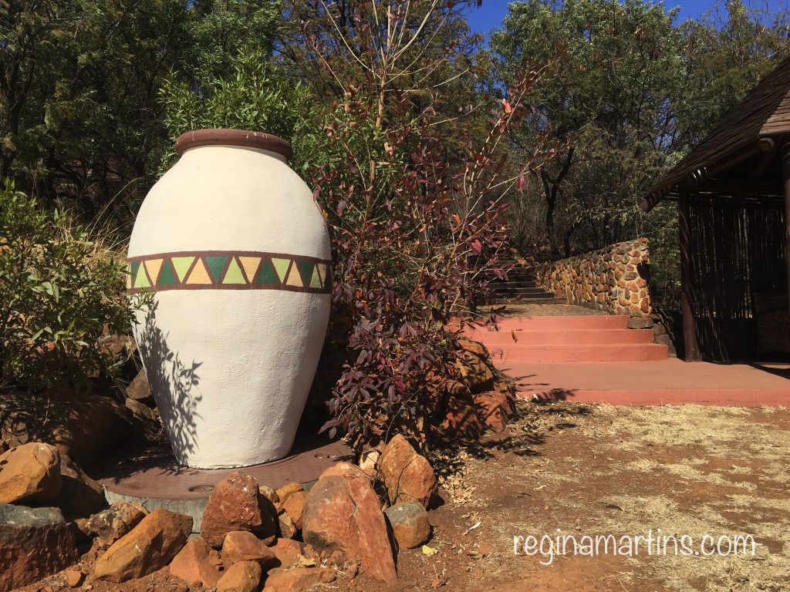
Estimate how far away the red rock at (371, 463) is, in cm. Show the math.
Edges: (375, 451), (369, 475)
Actual span ≈ 14.0 cm
Span in the image = sqrt((375 - 369)^2 + (475 - 451)^2) = 25 px
Focal length ≈ 610 px
Depth = focal length * actual span / span in the image = 610 * 14.0 / 25 = 341.6 cm
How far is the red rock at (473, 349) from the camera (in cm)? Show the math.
Edges: (458, 340), (489, 354)
Actual span ≈ 29.2 cm
Span in the image = sqrt((489 - 458)^2 + (354 - 340)^2) = 34 px
Depth = focal length * actual span / span in the image = 610 * 29.2 / 34 = 523.9 cm
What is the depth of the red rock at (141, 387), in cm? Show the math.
Edges: (140, 369), (140, 402)
Actual span ≈ 23.3 cm
Span in the image = 402 - 369 = 33 px
Depth = focal length * actual span / span in the image = 610 * 23.3 / 33 = 430.7 cm
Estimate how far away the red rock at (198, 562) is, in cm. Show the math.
Edges: (176, 554), (220, 576)
Actual span ≈ 21.5 cm
Span in the image = sqrt((220 - 176)^2 + (576 - 554)^2) = 49 px
Depth = focal length * actual span / span in the image = 610 * 21.5 / 49 = 267.7 cm
